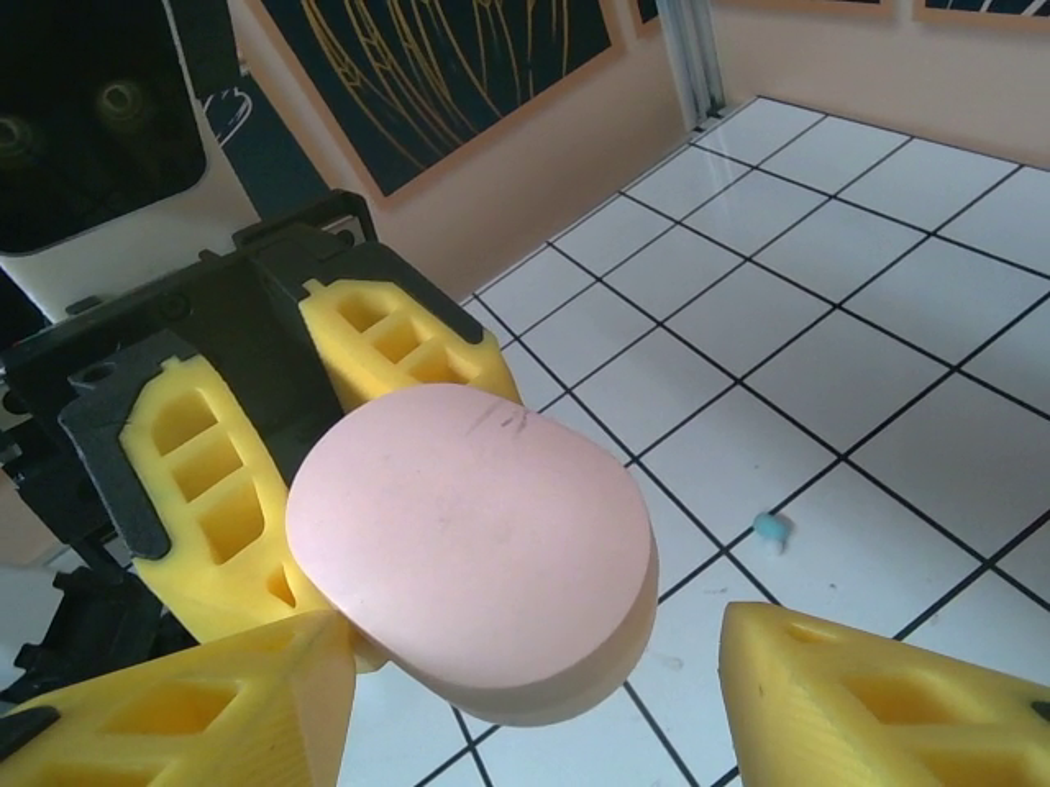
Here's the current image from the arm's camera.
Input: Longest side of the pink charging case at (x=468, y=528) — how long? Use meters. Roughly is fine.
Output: 0.06
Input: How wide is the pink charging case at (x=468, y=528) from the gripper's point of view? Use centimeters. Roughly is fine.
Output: 4
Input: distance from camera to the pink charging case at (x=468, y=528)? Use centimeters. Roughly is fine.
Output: 9
